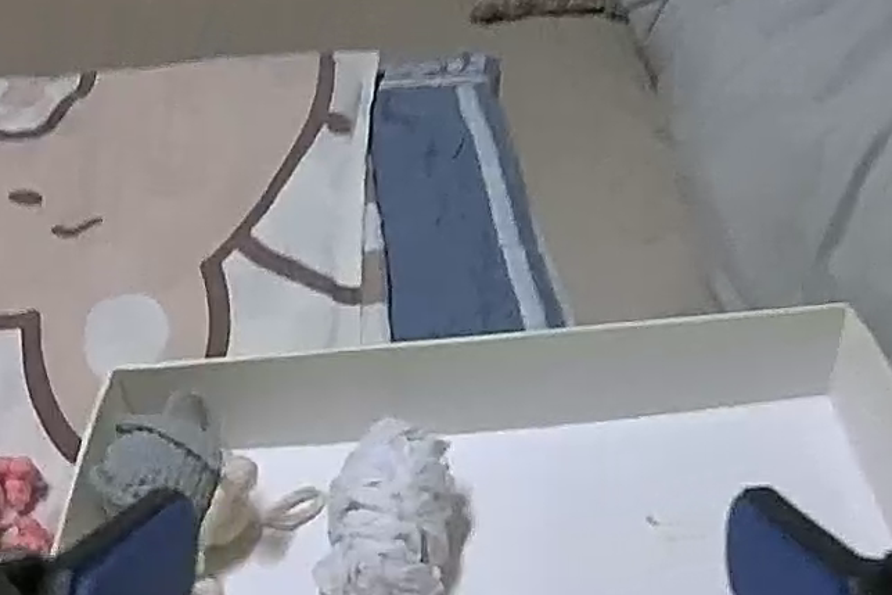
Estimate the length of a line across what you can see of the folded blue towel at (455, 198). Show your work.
Physical size: about 8.7 cm
Endpoints: (375, 209), (525, 189)
Size in the image = sqrt((525 - 375)^2 + (209 - 189)^2) = 151 px
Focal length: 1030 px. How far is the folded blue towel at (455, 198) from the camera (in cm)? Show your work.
Depth = focal length * physical size / size in the image = 1030 * 8.7 / 151 = 59.3 cm
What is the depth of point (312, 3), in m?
0.833
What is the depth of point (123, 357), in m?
0.481
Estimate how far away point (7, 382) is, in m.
0.468
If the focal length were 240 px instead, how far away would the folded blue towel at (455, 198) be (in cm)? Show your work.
Depth = focal length * physical size / size in the image = 240 * 8.7 / 151 = 13.8 cm
